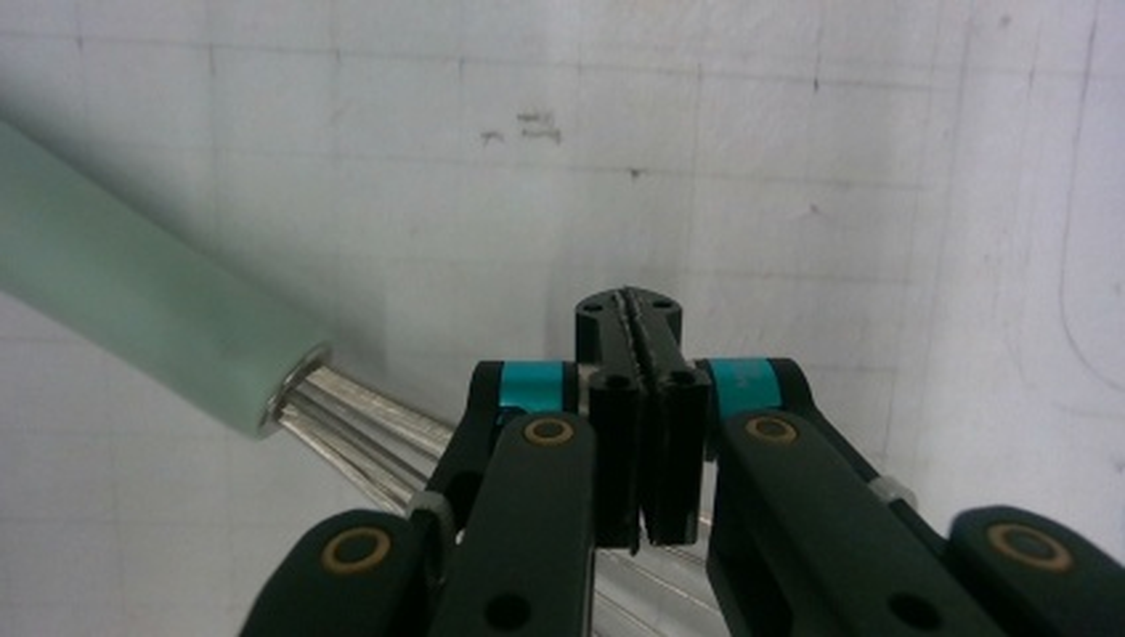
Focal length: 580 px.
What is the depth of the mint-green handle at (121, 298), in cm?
11.6
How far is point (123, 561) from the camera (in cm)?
12.0
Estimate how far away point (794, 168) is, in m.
0.113
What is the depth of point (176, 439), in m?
0.116
